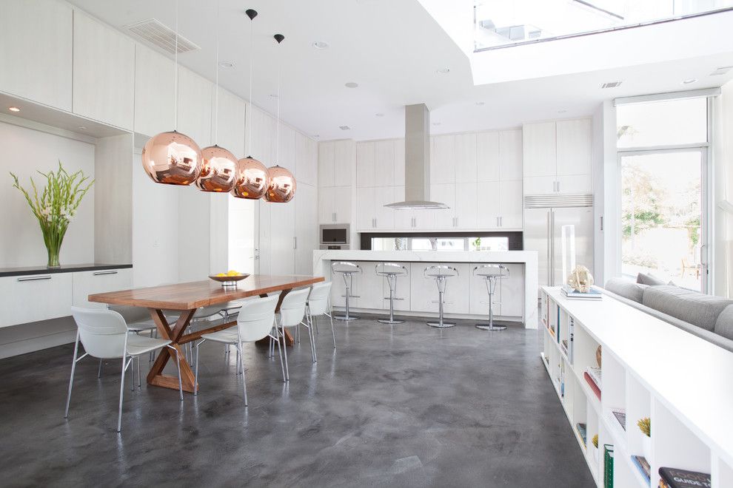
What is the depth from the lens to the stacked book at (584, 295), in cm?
281.9
